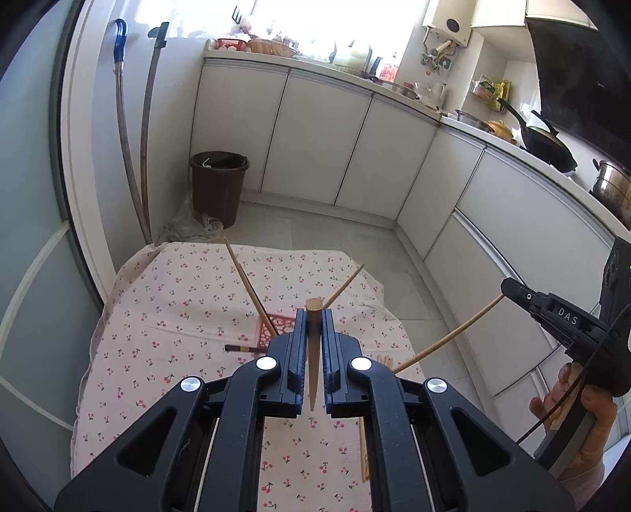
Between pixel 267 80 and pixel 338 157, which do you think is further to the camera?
pixel 338 157

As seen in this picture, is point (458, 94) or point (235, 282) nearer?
point (235, 282)

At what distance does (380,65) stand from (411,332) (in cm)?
165.6

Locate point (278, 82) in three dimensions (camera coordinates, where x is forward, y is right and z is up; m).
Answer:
(0.862, -0.162, 0.768)

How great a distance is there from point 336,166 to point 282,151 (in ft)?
0.921

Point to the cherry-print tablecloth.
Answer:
[178, 315]

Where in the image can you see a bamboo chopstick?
[314, 354]

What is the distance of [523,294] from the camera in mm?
165

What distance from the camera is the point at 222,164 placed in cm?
100.8

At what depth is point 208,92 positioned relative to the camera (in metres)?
0.837

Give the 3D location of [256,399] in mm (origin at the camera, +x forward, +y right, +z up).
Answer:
(60, -17, -41)

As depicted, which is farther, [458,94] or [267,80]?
[458,94]

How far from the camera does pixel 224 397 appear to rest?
6.5 centimetres

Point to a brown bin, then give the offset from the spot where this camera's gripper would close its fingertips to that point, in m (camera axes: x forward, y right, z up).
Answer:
(219,185), offset (0.739, -0.374, 0.314)

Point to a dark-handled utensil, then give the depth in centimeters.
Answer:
(241,348), 23.4 centimeters

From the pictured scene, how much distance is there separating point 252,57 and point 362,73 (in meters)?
0.721

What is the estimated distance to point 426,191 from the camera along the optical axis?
1.137 m

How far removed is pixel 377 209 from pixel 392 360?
1.058 meters

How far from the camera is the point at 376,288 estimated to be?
64.2 cm

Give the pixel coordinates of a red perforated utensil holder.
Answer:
(264,338)

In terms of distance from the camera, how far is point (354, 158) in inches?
45.01

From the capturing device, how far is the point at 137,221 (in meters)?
0.632
